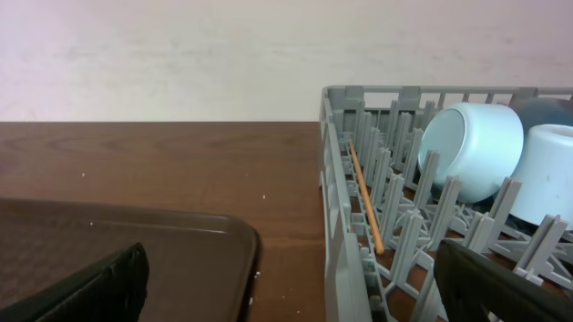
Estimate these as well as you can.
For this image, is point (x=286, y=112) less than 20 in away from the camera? No
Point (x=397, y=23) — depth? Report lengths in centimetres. About 52.6 cm
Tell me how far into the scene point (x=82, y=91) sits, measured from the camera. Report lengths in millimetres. About 609 mm
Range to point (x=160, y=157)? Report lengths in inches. About 19.5 in
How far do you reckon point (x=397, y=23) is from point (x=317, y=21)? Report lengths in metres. About 0.143 m
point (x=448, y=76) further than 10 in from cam Yes
